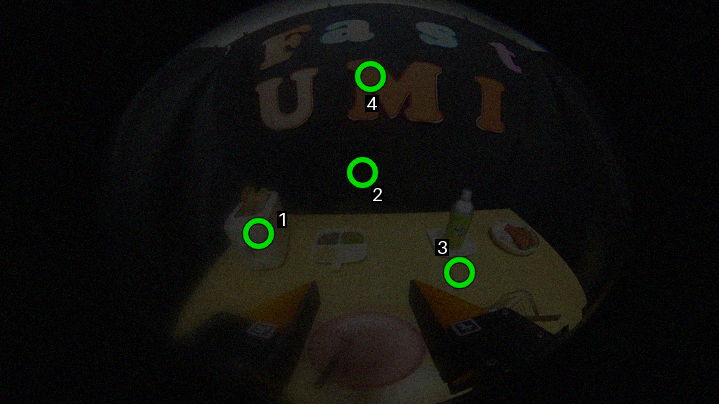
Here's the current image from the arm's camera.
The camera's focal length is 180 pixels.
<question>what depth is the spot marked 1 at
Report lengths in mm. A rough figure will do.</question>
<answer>about 383 millimeters</answer>
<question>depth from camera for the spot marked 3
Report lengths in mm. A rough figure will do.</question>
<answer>about 410 millimeters</answer>
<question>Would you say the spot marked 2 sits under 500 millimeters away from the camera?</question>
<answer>no</answer>
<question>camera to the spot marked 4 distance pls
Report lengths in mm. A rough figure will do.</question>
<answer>about 516 millimeters</answer>
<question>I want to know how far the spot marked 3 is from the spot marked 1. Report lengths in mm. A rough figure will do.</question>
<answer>about 513 millimeters</answer>
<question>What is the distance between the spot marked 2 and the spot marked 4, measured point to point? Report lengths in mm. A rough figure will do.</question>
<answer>about 465 millimeters</answer>
